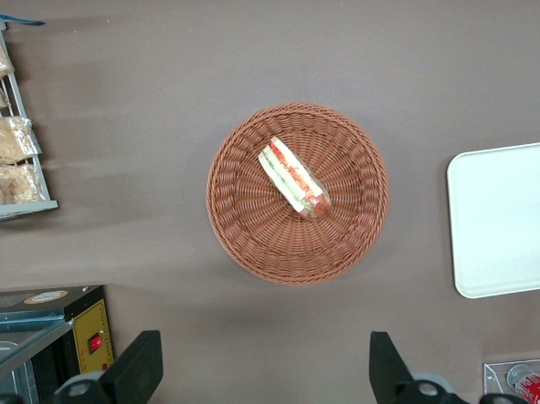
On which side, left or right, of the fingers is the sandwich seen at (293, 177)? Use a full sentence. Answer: With the gripper as reference, the sandwich seen at (293, 177) sits to the right.
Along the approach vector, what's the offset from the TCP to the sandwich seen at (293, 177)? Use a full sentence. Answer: Moving straight along its axis, the tool tip reaches the level of the sandwich seen at (293, 177) after 373 millimeters.
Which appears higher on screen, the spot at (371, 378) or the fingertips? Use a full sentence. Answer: The fingertips are higher in the image.
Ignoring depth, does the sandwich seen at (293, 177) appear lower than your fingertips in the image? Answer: No.
